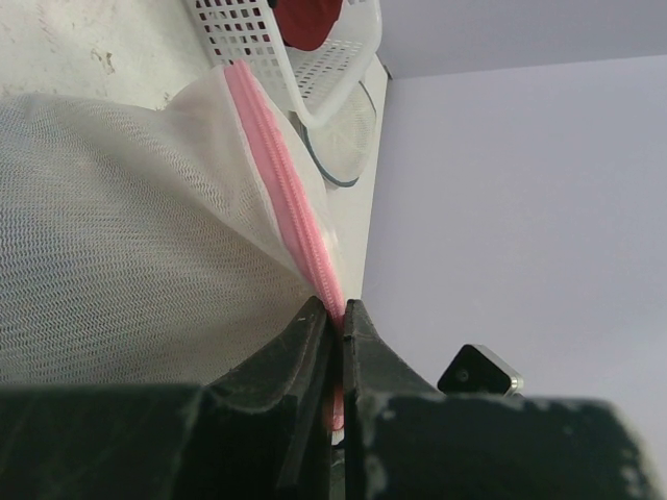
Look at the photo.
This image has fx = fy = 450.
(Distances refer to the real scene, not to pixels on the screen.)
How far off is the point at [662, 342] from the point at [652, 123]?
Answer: 373 millimeters
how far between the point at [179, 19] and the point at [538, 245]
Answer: 653 millimeters
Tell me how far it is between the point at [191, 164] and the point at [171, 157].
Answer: 8 millimeters
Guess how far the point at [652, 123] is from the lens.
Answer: 750 millimeters
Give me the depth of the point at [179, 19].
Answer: 411 millimeters
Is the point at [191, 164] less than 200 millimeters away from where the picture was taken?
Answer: Yes
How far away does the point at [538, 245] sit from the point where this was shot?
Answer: 780 millimeters
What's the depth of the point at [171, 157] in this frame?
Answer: 161 millimeters
